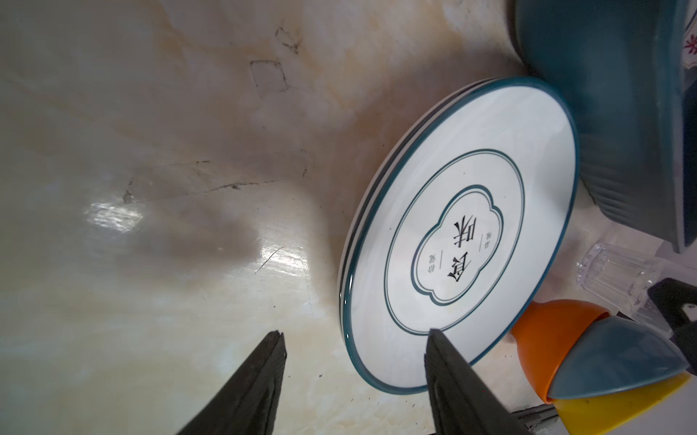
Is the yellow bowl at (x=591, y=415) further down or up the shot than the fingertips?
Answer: Down
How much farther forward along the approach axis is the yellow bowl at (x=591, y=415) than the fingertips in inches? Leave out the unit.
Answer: 1.9
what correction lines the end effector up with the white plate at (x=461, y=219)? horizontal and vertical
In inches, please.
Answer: 2.9 to the right; 0.3 up
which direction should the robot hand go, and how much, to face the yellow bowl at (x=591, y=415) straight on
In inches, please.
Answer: 8.1 to the right; 6.1 down
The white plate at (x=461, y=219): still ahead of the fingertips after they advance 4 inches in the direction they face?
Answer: No
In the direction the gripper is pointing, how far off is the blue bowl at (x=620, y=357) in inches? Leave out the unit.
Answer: 2.6
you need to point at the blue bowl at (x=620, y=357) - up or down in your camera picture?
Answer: down
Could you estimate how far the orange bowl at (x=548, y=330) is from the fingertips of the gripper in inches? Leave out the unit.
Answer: 10.3
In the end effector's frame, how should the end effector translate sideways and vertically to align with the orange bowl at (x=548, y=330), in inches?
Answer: 8.0 to the right; 5.1 down
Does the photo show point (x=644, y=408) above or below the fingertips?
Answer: Below
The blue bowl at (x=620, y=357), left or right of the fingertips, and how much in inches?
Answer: 9.0 to the right
